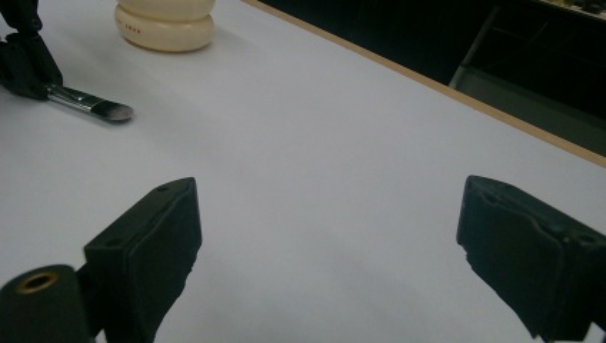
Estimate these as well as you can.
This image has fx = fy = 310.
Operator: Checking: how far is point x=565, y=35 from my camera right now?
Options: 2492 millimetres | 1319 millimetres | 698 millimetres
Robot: 1319 millimetres
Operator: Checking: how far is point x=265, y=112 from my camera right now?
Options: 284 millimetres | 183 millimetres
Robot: 284 millimetres
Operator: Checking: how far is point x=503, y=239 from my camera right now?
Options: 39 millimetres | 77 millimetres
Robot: 77 millimetres
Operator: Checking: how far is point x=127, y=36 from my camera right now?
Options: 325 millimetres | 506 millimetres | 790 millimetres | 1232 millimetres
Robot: 325 millimetres
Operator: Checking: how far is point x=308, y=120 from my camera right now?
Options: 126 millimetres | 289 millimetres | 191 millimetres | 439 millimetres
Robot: 289 millimetres
